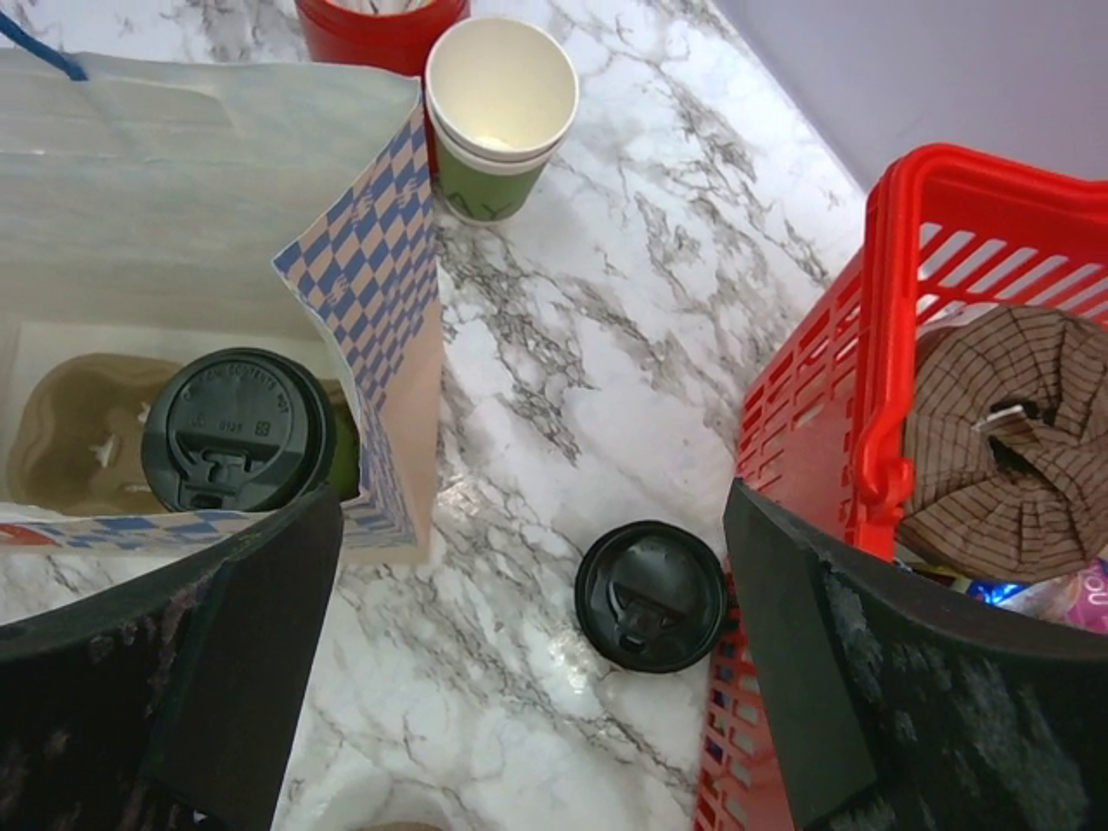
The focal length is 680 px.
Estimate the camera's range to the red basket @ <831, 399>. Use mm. 322 millimetres
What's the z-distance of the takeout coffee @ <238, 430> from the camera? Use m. 0.315 metres
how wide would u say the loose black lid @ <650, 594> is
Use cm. 9.3 centimetres
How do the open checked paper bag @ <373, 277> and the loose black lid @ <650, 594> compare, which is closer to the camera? The open checked paper bag
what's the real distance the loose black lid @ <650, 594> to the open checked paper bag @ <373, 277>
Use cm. 26.7 centimetres
